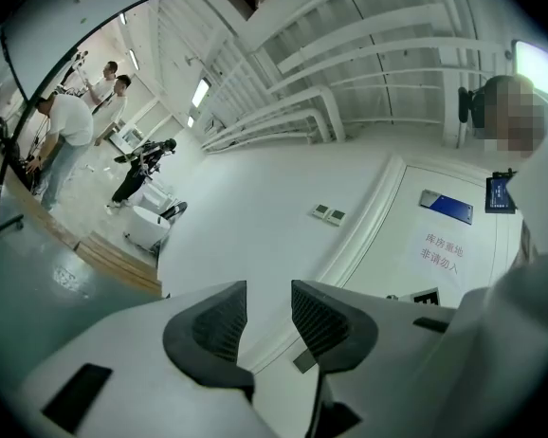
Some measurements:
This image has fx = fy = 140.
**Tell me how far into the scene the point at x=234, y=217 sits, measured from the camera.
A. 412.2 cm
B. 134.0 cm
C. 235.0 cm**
B.

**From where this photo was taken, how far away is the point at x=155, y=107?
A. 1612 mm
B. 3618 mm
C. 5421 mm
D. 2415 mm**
B.

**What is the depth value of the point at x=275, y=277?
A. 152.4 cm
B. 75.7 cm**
B.

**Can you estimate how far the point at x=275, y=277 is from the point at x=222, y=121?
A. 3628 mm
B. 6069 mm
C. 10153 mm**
A.

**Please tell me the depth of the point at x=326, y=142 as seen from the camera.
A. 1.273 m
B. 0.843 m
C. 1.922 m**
A.

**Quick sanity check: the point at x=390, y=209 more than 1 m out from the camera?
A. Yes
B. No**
B.

